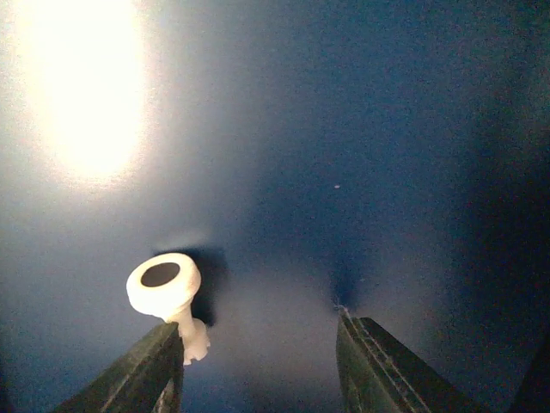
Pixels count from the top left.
(1) distance camera the spot at pixel column 66, row 264
Report lengths in mm. Format: JSON
Solution: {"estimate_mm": 98}
(2) how far away is the spot at pixel column 66, row 264 from the spot at pixel column 111, row 261
Report lengths in mm. Format: JSON
Solution: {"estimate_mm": 13}
(3) From the camera, how far is the spot at pixel column 111, row 261? Report lengths in mm. Format: JSON
Solution: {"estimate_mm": 98}
(4) What's the straight distance from the spot at pixel column 417, row 127 over to the spot at pixel column 184, row 90? Report lengths in mm. Format: JSON
Solution: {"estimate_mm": 53}
(5) How much distance lies between the spot at pixel column 254, row 32 and the spot at pixel column 359, row 99, point to point? Report lengths in mm. Format: JSON
Solution: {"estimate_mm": 27}
(6) How far does the spot at pixel column 254, row 32 lie from the point of view of this shot? Report lengths in mm. Format: JSON
Solution: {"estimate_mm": 78}
(7) How much distance separates the camera from the spot at pixel column 184, row 90? Report lengths in mm. Format: JSON
Solution: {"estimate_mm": 82}
